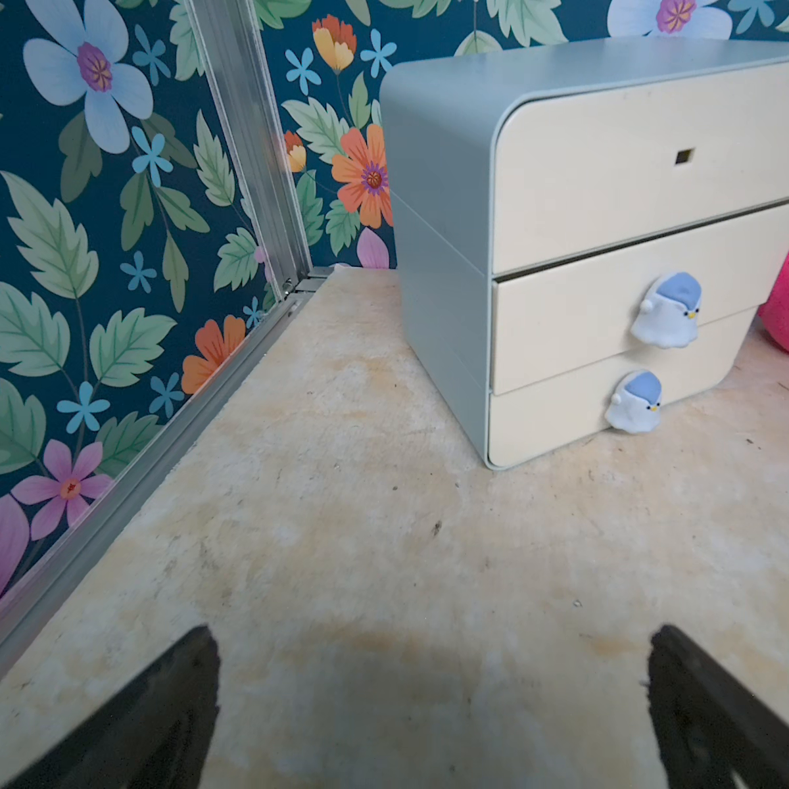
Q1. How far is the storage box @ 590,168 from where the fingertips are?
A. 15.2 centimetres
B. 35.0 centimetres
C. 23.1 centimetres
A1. A

